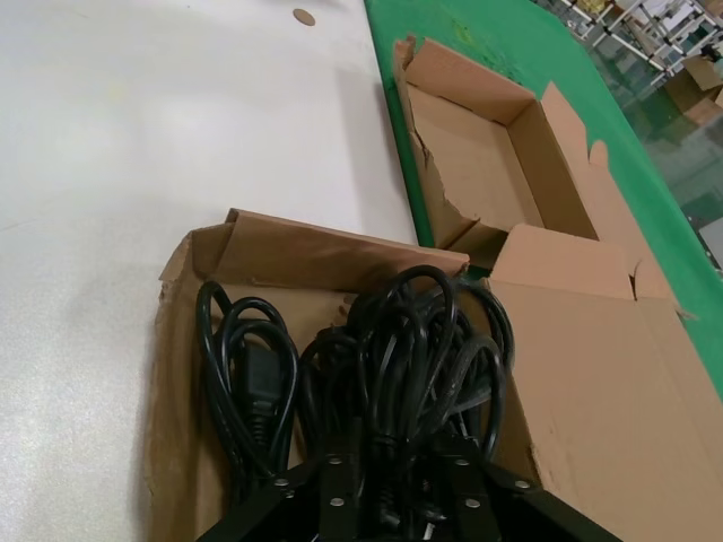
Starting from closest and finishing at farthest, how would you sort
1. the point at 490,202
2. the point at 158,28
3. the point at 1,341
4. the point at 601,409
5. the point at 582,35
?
the point at 1,341, the point at 601,409, the point at 158,28, the point at 490,202, the point at 582,35

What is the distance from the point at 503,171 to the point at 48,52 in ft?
1.440

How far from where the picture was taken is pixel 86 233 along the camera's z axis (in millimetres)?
256

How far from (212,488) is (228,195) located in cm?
19.2

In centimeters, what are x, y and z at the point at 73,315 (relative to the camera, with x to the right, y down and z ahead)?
(-15.3, 2.2, 23.2)

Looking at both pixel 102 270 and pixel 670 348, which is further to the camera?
pixel 670 348

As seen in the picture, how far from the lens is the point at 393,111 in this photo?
1.490 ft

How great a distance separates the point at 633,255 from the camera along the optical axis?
1.885ft

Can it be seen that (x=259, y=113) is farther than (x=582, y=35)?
No

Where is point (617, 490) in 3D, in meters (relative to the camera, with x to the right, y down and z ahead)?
(0.163, 0.140, 0.282)

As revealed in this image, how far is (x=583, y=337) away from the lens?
34.3 cm

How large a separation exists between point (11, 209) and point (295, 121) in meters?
0.223

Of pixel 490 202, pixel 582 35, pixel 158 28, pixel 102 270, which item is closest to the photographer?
pixel 102 270

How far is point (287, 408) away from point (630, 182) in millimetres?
706

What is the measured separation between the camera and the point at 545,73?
76.0 centimetres

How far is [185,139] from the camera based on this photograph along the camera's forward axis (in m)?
0.324

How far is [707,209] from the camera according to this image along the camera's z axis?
3.366 metres

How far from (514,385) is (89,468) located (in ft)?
0.793

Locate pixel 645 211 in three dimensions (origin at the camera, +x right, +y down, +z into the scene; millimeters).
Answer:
(431, -95, 672)

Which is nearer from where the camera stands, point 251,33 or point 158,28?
point 158,28

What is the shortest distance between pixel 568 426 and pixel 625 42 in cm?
543.9

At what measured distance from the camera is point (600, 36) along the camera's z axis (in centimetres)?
421.0

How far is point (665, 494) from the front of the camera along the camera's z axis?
0.299 meters
